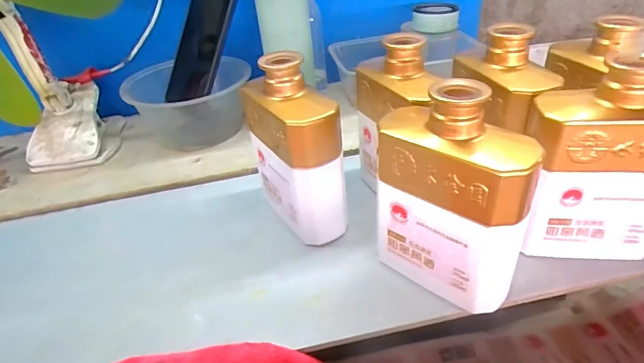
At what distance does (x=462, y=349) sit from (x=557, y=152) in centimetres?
23.1

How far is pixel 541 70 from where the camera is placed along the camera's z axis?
0.35 m

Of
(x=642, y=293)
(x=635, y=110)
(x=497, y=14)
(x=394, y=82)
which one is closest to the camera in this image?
(x=635, y=110)

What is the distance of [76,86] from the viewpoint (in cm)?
52.2

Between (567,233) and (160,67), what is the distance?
1.570 feet

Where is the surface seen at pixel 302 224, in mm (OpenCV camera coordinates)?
(-18, 40, 377)

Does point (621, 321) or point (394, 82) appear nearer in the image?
point (394, 82)

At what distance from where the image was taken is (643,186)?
11.94 inches

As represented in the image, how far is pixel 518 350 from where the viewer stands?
0.41m

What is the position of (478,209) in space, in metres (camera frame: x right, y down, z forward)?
(0.101, 0.018, 0.263)

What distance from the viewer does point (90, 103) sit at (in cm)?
52.0

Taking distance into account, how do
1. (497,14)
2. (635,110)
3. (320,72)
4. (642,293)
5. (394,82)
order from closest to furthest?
(635,110) → (394,82) → (642,293) → (320,72) → (497,14)

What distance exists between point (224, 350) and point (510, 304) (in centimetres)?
22.4

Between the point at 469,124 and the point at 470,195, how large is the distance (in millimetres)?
46

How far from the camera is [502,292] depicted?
32.0 centimetres

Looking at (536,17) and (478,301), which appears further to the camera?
(536,17)

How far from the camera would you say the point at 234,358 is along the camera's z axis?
283 millimetres

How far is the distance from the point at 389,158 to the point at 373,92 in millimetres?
107

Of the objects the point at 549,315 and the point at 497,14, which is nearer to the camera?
the point at 549,315

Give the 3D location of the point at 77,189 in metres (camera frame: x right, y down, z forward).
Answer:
(-0.296, 0.010, 0.497)

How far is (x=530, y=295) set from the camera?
1.071 ft

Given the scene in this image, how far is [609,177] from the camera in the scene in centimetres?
30.3

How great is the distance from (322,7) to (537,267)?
1.442 ft
